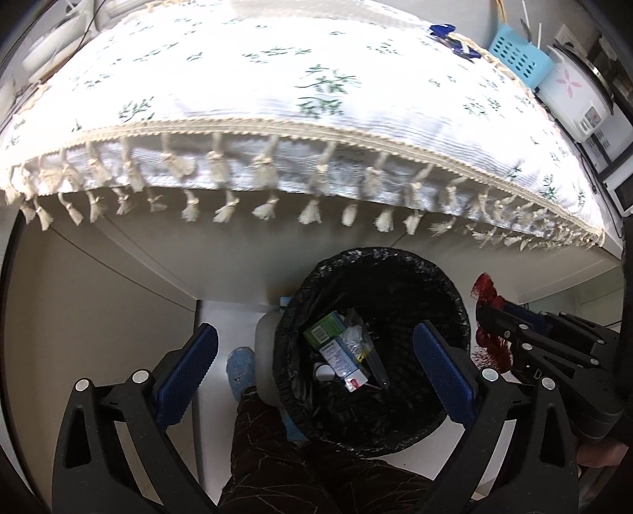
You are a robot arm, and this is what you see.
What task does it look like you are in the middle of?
I seem to be throwing something away or handling items at a bin.
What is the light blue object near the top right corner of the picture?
A basket-like utensil holder
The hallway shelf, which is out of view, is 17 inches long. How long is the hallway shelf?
17 inches
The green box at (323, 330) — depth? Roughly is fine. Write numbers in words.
forty-seven centimetres
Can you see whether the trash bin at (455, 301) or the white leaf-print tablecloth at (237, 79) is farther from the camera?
the trash bin
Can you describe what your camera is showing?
I see a bin with a black liner and some packaging inside, below a surface covered by a white leaf-patterned cloth with tassels, with black gripper parts on both sides and a person's leg and foot at the bottom.
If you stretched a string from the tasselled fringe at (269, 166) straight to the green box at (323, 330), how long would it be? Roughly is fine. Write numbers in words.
forty centimetres
